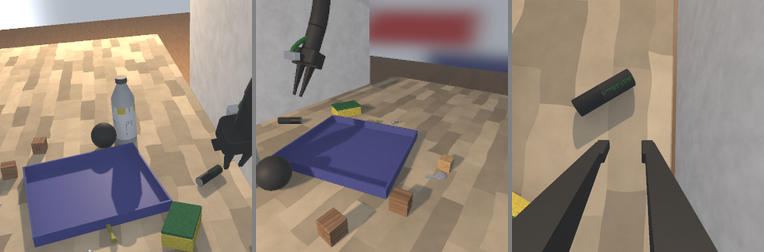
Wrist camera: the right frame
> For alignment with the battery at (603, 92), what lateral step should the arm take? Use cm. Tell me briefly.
For the battery at (603, 92): 2.8 cm to the left.
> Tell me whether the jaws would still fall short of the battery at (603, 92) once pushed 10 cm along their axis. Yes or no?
no
